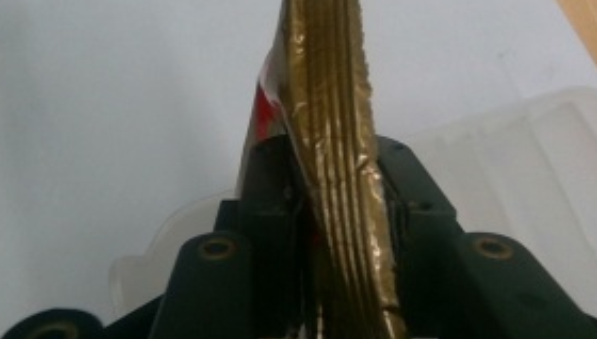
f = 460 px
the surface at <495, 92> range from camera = 26.6 cm
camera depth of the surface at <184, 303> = 6.2 cm
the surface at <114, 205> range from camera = 23.4 cm
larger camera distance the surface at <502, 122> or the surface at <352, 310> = The surface at <502, 122>
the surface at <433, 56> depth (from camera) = 26.9 cm
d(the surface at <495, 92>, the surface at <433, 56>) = 4.1 cm
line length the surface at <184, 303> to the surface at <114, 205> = 18.9 cm
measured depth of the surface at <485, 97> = 26.4 cm
